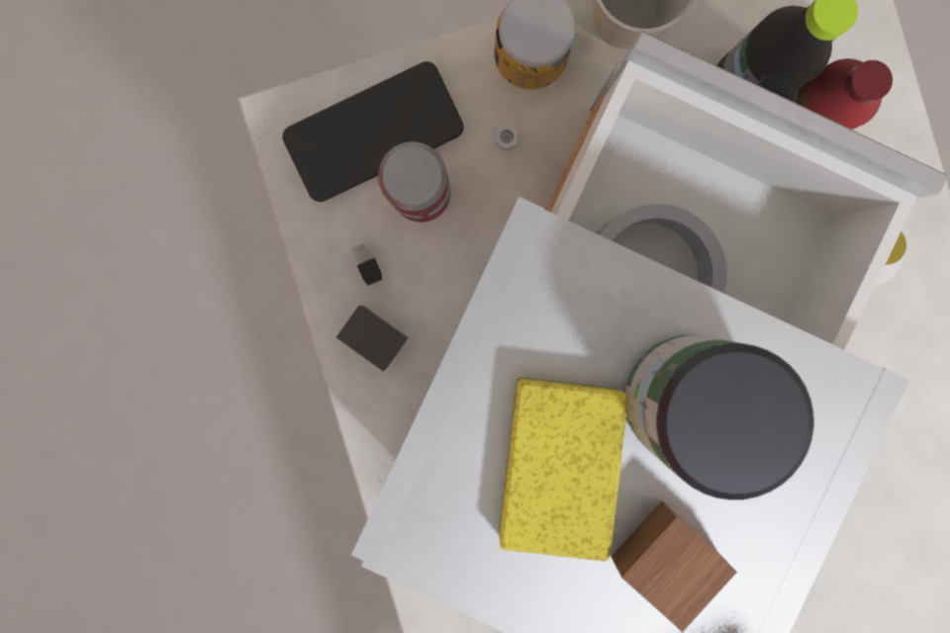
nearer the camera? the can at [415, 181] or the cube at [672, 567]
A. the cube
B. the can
A
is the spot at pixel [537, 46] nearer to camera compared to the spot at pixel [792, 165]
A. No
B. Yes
A
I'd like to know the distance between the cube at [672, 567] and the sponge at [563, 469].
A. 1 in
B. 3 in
B
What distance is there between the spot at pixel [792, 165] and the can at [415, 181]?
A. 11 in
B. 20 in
A
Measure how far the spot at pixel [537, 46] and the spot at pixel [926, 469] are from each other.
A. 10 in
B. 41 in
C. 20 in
C
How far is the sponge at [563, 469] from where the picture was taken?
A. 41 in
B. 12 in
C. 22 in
C
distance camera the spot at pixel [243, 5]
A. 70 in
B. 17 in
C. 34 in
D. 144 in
A
